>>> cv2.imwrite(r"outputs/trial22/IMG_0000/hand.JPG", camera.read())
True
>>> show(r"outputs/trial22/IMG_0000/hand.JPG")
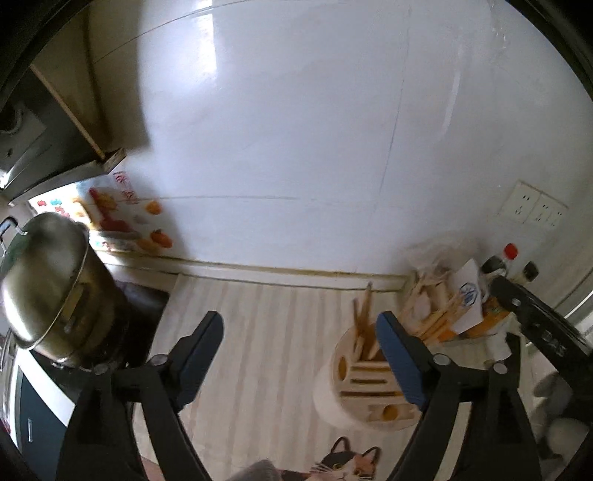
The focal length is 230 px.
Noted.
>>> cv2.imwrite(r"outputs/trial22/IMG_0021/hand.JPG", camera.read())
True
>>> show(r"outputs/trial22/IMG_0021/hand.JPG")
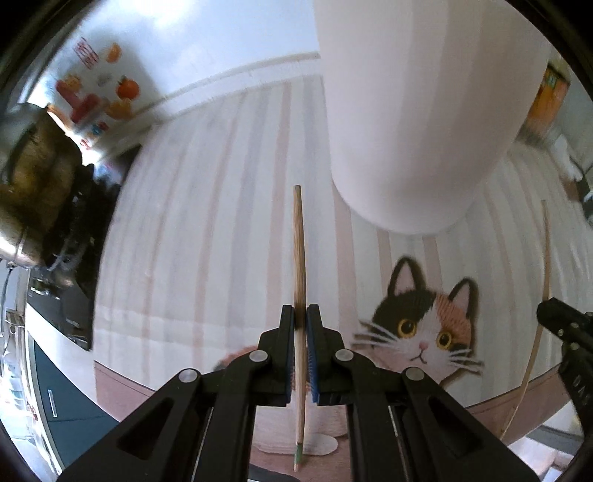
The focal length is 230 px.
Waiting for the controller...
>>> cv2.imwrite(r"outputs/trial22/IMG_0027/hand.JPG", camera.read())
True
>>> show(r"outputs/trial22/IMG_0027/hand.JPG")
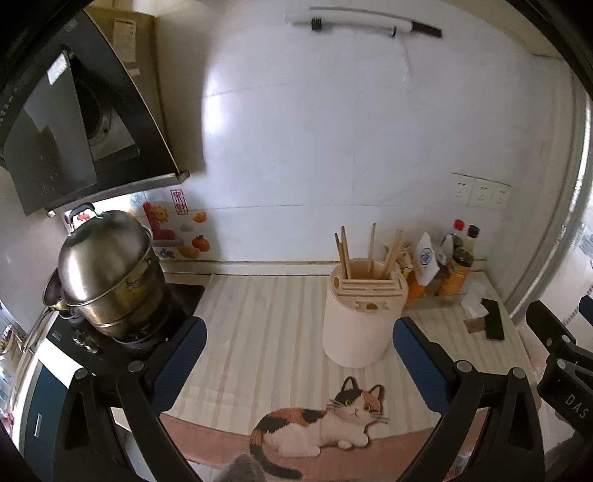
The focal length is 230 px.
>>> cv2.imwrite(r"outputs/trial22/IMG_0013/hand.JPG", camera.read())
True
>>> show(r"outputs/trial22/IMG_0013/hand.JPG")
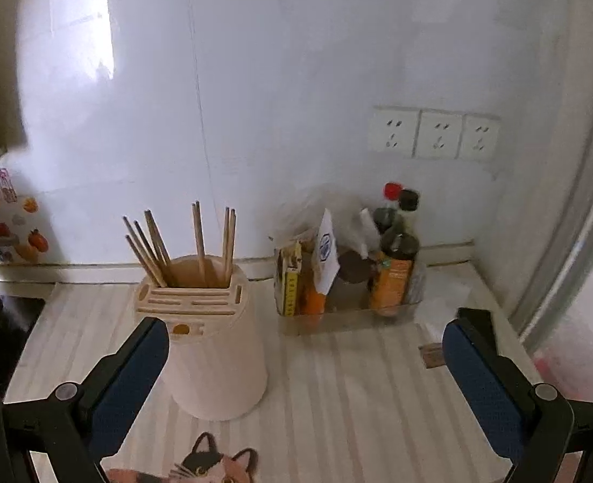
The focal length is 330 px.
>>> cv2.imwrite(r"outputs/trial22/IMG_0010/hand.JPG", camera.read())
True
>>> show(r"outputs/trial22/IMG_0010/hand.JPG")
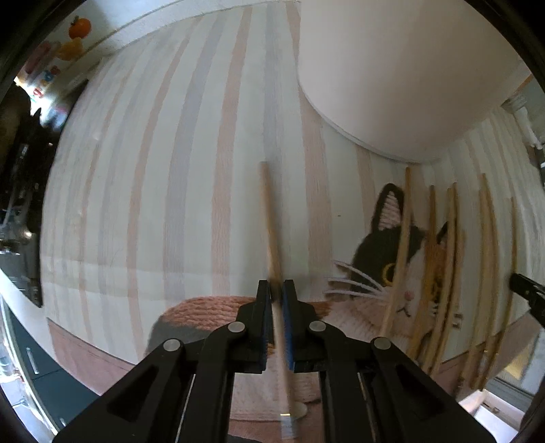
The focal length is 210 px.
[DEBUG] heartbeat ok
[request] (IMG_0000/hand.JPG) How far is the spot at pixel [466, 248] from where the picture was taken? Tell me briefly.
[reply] About 364 mm.
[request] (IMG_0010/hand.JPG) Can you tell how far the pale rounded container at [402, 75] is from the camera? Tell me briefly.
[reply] About 62 mm from the camera.
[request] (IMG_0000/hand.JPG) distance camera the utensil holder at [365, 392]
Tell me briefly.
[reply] Maybe 195 mm.
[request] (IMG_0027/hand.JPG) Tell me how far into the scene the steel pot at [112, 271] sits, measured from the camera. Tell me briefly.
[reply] Depth: 353 mm.
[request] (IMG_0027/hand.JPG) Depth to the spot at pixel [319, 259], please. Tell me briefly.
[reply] 668 mm or so.
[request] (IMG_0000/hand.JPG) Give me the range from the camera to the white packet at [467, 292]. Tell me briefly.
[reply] The camera is 309 mm from the white packet at [467, 292].
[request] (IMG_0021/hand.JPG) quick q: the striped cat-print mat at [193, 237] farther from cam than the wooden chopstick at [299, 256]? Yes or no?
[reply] Yes
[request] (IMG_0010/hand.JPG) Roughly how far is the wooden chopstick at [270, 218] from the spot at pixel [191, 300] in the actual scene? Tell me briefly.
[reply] The distance is about 77 mm.
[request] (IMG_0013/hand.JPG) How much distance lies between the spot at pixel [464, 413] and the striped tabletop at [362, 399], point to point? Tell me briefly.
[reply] Roughly 168 mm in a straight line.
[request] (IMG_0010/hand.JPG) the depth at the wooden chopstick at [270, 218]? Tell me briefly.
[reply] Maybe 133 mm.
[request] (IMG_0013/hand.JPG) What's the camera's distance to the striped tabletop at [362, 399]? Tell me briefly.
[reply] About 458 mm.
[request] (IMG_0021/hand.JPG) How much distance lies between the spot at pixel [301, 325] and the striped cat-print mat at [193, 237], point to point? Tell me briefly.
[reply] They're about 180 mm apart.
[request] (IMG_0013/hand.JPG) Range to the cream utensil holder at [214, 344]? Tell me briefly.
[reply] 332 mm, roughly.
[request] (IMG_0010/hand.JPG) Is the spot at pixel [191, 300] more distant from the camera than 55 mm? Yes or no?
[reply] Yes
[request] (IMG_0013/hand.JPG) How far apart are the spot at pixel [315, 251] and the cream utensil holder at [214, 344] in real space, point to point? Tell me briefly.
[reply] Close to 251 mm.
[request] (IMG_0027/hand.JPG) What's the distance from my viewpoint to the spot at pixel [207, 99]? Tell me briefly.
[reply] Somewhere near 396 mm.
